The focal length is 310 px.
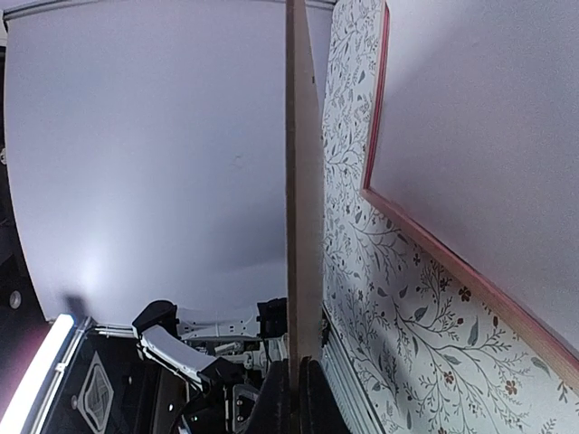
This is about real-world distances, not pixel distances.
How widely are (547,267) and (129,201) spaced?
881mm

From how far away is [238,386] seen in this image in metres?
0.347

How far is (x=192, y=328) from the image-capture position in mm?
639

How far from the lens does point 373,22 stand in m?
0.447

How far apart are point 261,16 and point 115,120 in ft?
1.520

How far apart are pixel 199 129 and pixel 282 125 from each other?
0.217 meters

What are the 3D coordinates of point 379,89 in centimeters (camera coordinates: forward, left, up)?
(41.7, -13.0, 18.5)

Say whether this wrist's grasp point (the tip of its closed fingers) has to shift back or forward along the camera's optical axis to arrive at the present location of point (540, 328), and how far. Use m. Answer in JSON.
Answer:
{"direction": "forward", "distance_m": 0.068}

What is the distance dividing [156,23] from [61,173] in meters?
0.482

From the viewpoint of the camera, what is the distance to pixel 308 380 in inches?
3.07

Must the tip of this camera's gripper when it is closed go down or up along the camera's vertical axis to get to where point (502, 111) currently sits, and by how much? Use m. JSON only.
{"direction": "up", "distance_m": 0.143}

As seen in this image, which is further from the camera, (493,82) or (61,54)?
(61,54)

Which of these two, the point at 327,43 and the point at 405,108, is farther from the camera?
the point at 327,43

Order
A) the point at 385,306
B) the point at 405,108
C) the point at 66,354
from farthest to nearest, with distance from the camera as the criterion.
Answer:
the point at 66,354
the point at 385,306
the point at 405,108

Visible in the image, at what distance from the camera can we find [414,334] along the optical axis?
1.128ft

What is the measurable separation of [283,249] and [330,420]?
853mm

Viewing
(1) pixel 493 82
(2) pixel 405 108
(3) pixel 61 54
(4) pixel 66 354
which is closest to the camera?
(1) pixel 493 82

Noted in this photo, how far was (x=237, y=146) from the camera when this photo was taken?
0.784 meters

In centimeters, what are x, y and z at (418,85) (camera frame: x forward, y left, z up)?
(34.1, -15.9, 16.3)

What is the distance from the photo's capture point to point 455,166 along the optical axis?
285 mm

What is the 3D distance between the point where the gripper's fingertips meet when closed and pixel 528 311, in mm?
206

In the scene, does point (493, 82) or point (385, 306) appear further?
point (385, 306)

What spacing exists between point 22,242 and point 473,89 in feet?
3.848

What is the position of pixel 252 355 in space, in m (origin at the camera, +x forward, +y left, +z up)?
(1.542, 0.208, -0.758)

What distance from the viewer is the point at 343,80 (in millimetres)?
596

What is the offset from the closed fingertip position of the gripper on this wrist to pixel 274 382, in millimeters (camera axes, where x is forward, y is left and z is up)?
(-16, 6, 6)

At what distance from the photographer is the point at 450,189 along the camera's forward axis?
0.295 metres
